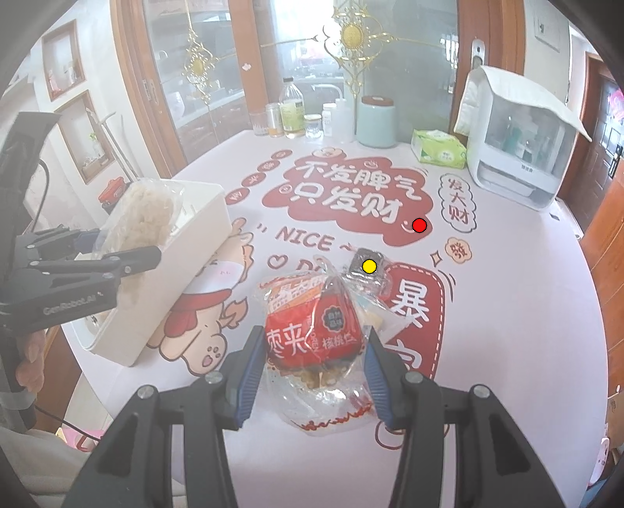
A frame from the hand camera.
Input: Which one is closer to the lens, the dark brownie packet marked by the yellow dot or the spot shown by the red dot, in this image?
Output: dark brownie packet marked by the yellow dot
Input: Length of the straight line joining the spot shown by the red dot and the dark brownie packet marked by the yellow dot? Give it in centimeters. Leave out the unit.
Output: 14.3
